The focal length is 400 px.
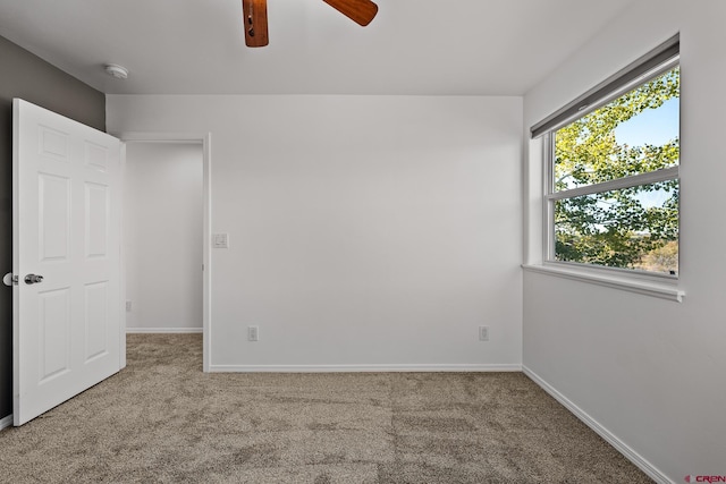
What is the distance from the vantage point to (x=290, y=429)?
7.60ft

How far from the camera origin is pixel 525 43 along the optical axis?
8.01 feet

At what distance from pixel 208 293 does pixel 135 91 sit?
1.76 meters

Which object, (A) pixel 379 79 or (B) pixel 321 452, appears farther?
(A) pixel 379 79

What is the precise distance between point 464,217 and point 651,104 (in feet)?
5.02

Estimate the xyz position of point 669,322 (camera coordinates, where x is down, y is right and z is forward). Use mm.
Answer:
(362, 1379, 1775)

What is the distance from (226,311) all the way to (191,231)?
5.59 feet

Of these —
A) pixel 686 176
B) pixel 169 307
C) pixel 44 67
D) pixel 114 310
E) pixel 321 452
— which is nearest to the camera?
pixel 686 176

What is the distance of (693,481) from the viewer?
1649 mm

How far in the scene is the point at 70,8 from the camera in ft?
6.76

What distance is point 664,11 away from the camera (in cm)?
181

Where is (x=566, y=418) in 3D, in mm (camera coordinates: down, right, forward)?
(1095, 1259, 2443)

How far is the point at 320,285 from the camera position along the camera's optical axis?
3355mm

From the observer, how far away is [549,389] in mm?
2838

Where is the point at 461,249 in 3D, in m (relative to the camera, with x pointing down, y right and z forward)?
(0.07, 0.83, 3.34)

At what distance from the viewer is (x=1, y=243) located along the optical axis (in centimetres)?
233

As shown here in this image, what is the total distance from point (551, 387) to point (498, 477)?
1.21 metres

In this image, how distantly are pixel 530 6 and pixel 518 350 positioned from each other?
101 inches

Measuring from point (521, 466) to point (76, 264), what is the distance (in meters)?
3.05

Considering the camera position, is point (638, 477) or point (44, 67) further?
point (44, 67)

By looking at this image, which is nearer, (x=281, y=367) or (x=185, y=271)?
(x=281, y=367)

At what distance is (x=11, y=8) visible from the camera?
2057 mm

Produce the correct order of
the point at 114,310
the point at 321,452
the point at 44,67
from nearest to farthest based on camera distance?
the point at 321,452 → the point at 44,67 → the point at 114,310
